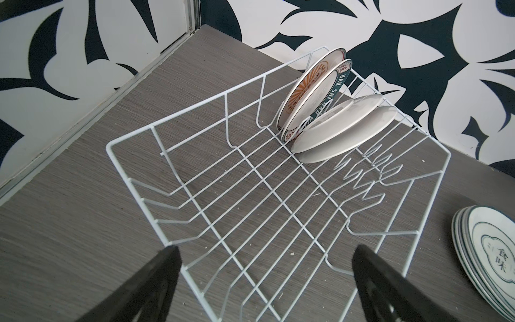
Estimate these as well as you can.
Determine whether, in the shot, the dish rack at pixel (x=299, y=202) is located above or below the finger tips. Above.
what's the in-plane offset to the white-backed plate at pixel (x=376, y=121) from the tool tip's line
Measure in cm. Right: 16.8 cm and up: 1.0 cm.
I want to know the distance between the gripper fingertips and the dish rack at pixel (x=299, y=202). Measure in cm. ~26.0 cm.
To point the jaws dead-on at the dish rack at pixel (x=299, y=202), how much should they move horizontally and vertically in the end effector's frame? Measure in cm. Right: 7.1 cm and down: 14.3 cm.
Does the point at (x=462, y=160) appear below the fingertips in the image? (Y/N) N.
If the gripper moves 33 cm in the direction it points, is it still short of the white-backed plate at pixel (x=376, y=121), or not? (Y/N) N.
